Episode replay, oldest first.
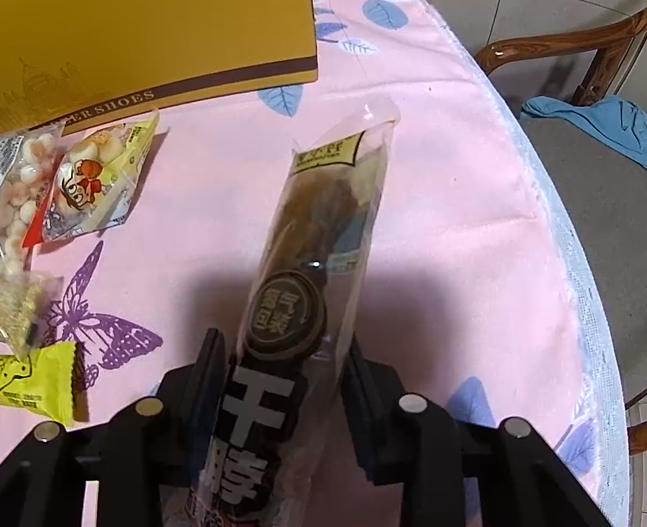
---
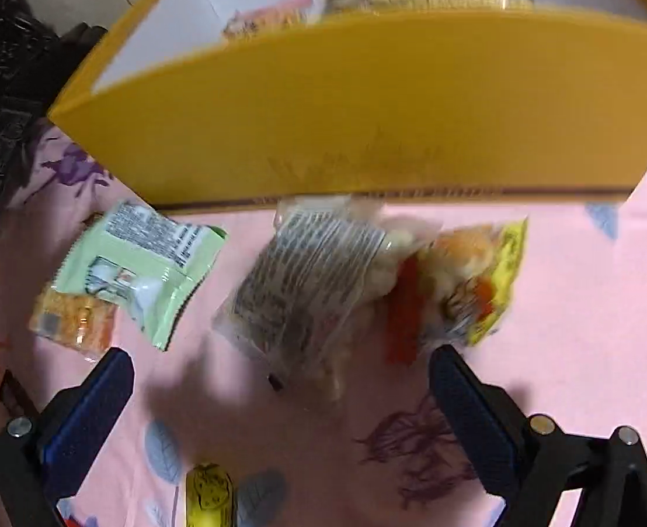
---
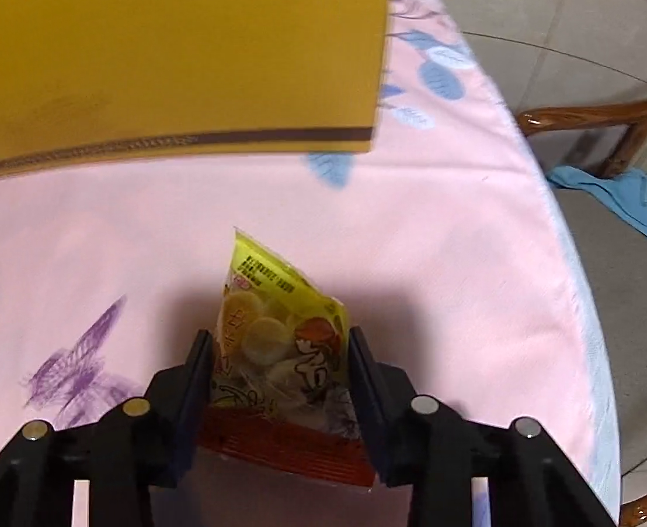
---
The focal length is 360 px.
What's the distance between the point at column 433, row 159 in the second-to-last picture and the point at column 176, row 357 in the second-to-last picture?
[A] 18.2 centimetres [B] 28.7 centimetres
A
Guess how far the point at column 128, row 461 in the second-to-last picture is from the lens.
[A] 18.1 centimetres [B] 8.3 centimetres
A
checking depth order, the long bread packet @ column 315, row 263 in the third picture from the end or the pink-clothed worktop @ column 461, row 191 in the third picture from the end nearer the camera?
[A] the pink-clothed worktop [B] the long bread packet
B
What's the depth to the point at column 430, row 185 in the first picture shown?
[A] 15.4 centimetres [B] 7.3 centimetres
A
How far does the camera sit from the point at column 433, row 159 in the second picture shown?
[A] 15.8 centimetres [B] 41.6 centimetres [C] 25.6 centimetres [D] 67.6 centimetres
A
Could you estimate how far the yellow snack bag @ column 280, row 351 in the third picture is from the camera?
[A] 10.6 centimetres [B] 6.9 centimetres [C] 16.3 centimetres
A
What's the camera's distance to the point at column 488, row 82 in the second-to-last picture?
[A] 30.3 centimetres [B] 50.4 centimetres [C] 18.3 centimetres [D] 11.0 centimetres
D
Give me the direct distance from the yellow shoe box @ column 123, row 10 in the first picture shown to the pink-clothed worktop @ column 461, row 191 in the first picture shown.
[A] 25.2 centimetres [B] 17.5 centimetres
B
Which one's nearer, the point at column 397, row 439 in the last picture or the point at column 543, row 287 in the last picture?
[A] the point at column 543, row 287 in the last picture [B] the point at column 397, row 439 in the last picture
B
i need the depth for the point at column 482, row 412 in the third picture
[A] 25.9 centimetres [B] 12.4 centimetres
B
